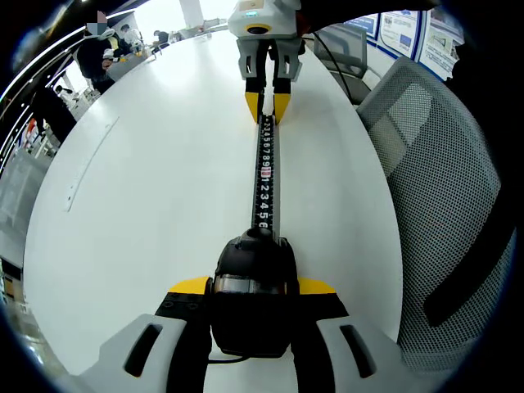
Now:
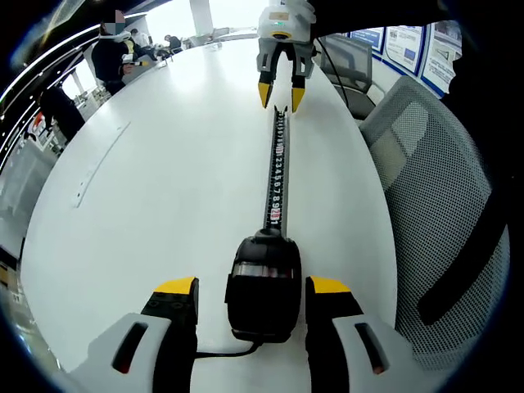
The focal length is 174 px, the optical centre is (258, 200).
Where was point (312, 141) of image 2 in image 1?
[306, 127]
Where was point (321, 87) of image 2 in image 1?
[315, 74]
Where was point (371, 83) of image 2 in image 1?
[366, 68]
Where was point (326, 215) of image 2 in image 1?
[323, 208]
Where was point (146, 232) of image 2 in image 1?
[136, 234]
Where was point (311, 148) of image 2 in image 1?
[305, 135]
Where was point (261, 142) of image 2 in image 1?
[251, 132]
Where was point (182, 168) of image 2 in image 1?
[169, 165]
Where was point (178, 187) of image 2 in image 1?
[165, 185]
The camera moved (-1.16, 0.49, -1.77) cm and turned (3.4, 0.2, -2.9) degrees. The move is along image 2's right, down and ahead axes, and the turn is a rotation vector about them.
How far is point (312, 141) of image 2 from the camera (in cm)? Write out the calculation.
Match in image 1: (306, 127)
Lens distortion: too large to triangulate
Depth ≈ 27.0 cm
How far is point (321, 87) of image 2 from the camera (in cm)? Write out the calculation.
Match in image 1: (315, 74)
Lens distortion: too large to triangulate
Depth ≈ 39.7 cm
